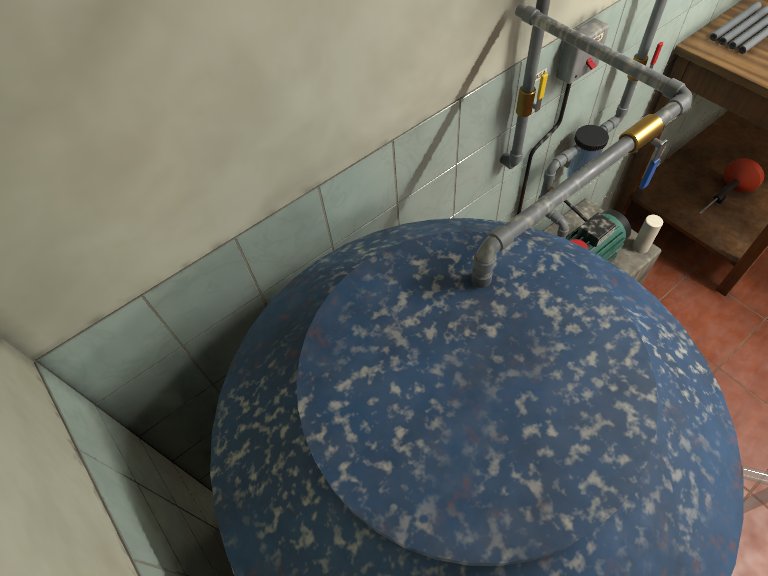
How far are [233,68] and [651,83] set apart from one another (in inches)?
28.78

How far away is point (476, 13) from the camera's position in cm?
110.6

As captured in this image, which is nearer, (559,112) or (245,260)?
(245,260)

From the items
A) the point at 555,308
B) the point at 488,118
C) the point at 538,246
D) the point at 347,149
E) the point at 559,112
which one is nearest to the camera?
the point at 555,308

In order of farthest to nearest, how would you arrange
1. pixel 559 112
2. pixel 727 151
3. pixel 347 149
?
pixel 727 151
pixel 559 112
pixel 347 149

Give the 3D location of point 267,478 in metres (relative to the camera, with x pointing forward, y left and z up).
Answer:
(0.830, 0.177, -0.289)

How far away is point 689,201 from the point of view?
234.3 cm

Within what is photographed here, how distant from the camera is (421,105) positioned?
1.179m

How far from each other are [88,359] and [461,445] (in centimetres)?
71.7

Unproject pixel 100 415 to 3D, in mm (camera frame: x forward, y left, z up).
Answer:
(1096, 568, -255)

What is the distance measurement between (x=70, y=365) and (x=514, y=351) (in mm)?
789

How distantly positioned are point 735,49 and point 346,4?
1.534m

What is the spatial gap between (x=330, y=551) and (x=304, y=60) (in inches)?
29.86

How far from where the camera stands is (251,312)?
1250 mm

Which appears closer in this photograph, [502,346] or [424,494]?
[424,494]

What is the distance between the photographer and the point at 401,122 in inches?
46.12

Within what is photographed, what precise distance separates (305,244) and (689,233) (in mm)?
1770

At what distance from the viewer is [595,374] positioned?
774 mm

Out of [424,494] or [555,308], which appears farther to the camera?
[555,308]

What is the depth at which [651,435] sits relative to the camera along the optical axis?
722mm

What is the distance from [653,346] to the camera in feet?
2.933

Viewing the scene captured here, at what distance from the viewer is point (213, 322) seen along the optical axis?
3.886 feet

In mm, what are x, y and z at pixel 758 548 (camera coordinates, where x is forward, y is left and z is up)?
(1765, -1208, -840)
